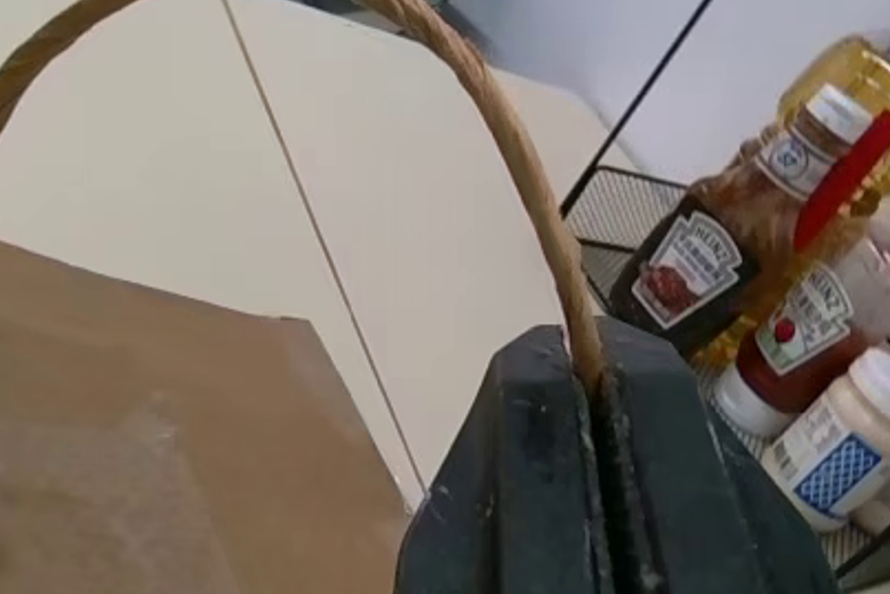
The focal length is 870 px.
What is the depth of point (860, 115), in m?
0.474
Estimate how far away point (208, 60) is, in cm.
55.7
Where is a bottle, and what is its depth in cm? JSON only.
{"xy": [721, 250], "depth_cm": 51.2}
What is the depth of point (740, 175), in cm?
50.7
